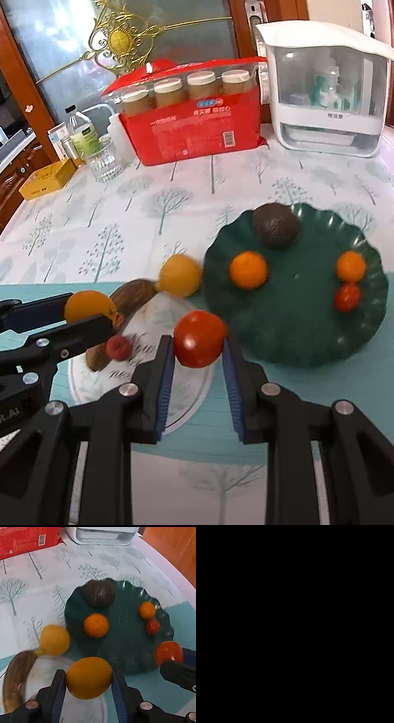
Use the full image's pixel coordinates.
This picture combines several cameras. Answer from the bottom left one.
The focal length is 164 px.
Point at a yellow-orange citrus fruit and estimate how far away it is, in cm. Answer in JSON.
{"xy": [88, 678], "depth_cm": 11.0}
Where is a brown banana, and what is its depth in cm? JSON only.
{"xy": [16, 679], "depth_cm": 22.6}
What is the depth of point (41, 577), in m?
0.394
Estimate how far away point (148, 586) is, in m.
0.447
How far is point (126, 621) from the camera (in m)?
0.350
